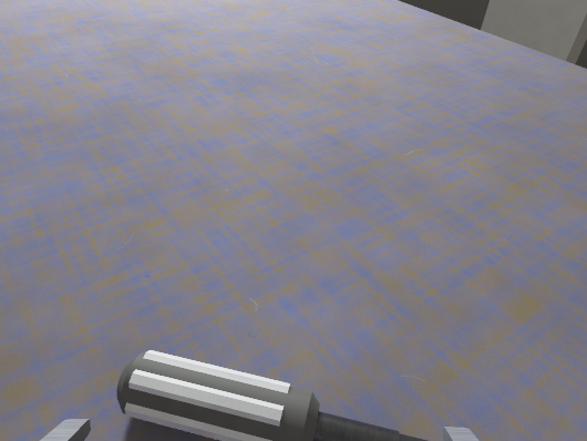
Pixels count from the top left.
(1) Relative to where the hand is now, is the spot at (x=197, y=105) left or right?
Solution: Pretty sure it's left.
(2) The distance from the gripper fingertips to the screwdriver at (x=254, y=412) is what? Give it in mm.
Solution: It measures 8 millimeters.
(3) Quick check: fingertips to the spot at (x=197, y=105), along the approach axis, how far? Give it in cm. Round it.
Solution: 21 centimeters.
